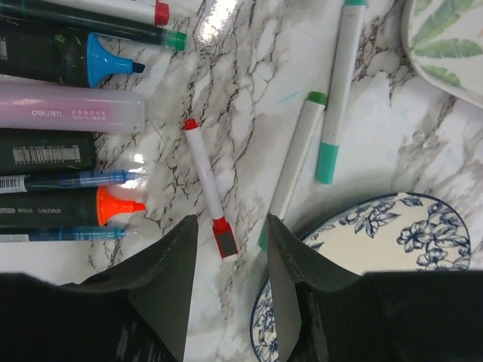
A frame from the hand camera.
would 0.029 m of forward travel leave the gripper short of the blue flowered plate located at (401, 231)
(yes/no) yes
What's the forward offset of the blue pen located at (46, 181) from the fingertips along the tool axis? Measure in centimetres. 2.7
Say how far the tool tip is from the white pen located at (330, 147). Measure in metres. 0.099
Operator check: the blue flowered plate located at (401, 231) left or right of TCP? right
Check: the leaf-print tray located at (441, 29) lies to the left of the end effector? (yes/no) no
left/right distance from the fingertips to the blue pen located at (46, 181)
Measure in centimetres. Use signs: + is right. -10.5
